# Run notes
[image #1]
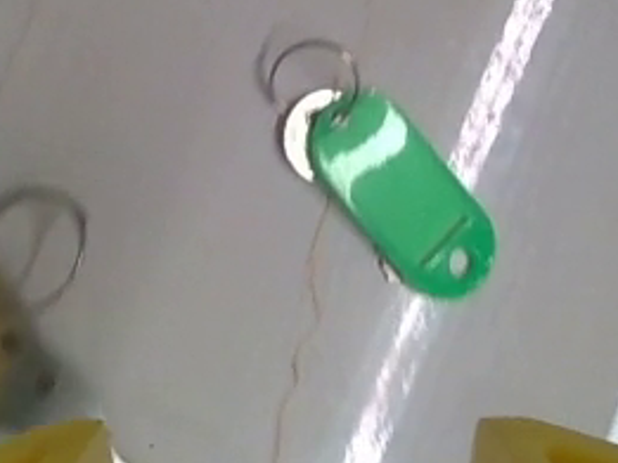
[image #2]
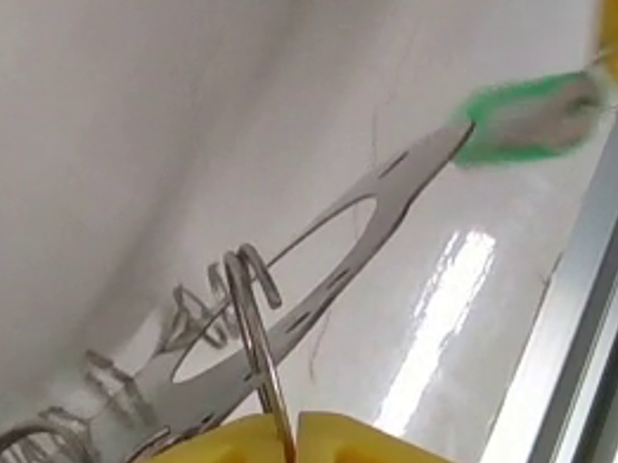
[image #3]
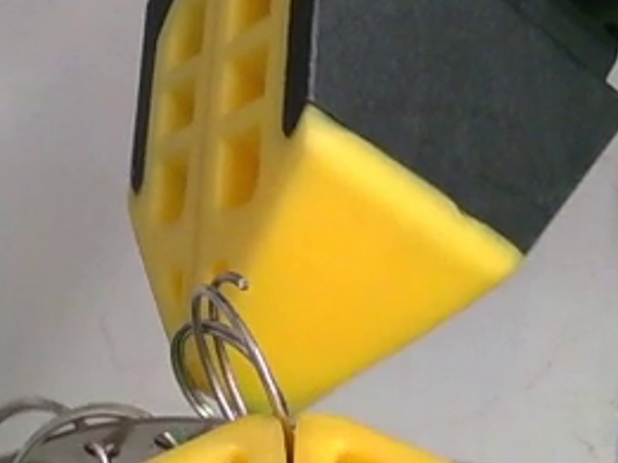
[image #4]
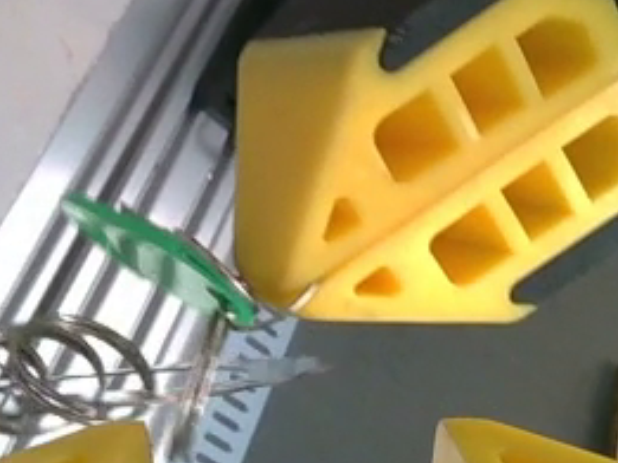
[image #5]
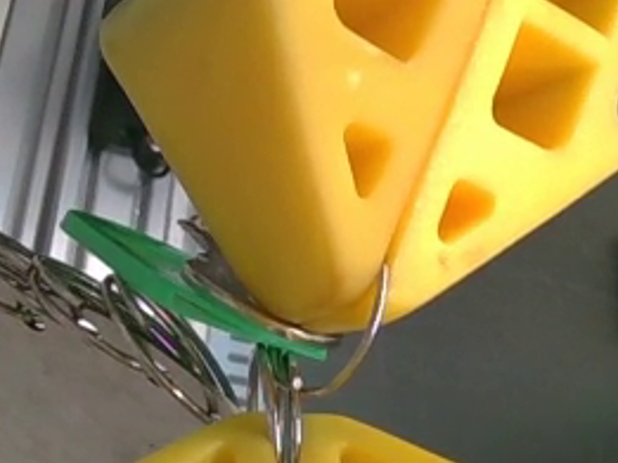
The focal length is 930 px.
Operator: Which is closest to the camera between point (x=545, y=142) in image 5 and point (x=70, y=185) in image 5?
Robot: Point (x=545, y=142) in image 5.
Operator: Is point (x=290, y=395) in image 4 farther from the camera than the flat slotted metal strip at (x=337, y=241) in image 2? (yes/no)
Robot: Yes.
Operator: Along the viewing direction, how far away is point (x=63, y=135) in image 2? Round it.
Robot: 11 in.
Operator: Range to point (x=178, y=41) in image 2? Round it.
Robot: 12 in.
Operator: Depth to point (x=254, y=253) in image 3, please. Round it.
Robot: 4 in.
